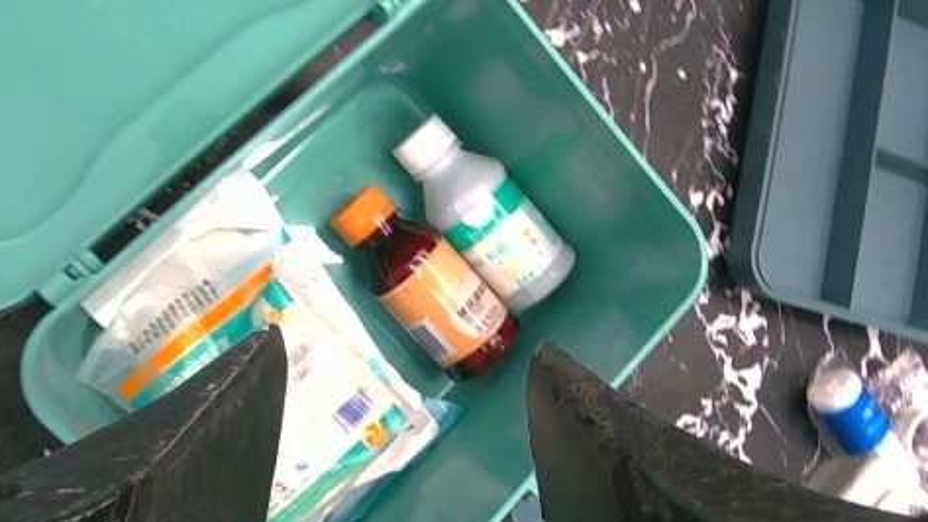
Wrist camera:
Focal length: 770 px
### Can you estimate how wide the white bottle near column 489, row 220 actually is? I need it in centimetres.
About 4.2 cm

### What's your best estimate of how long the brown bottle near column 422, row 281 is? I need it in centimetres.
About 9.8 cm

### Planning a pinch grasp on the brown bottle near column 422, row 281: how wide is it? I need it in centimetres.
About 4.1 cm

